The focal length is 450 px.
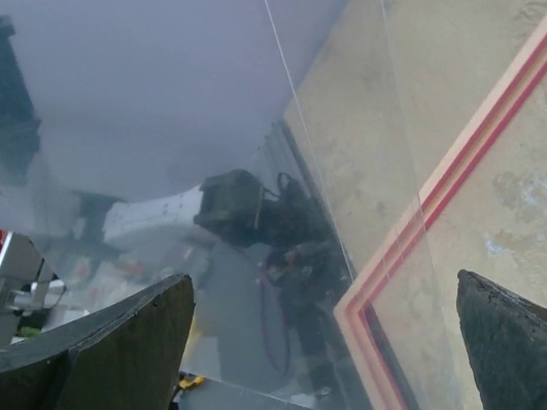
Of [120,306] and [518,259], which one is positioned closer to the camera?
[120,306]

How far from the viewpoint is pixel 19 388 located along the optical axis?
0.07 metres

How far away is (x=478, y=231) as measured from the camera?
0.37 metres

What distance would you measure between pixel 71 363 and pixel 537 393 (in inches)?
3.49

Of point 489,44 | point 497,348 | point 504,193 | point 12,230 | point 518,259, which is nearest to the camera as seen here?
point 497,348

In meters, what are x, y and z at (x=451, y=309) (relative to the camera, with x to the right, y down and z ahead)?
(0.155, 0.091, 0.373)

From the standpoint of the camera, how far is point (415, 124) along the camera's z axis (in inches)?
19.22

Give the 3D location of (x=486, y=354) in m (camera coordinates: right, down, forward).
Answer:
(0.056, 0.040, 0.112)

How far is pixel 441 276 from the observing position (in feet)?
1.29

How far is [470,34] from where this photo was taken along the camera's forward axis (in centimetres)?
45.1

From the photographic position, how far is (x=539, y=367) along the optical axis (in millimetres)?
83

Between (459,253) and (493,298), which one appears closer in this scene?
(493,298)

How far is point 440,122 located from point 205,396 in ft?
1.97

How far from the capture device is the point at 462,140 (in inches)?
15.46

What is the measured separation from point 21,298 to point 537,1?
1314 millimetres

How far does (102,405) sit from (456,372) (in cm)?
33.3

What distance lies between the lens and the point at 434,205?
0.42 m

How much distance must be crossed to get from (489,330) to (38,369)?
0.10m

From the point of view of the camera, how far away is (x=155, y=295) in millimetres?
119

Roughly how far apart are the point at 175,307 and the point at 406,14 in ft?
1.84

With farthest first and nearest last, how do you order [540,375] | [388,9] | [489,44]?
1. [388,9]
2. [489,44]
3. [540,375]

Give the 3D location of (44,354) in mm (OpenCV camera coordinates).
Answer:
(-38, 25, 80)

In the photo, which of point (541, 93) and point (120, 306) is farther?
point (541, 93)
